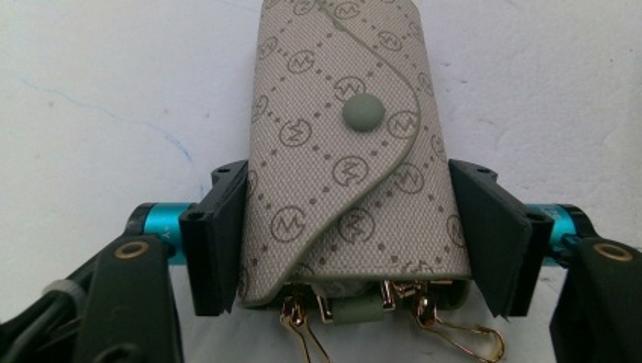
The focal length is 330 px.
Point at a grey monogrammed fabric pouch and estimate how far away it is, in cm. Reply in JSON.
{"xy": [353, 218], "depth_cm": 7.6}
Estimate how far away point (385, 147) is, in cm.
7.7
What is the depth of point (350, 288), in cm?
7.6
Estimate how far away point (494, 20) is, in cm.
15.0
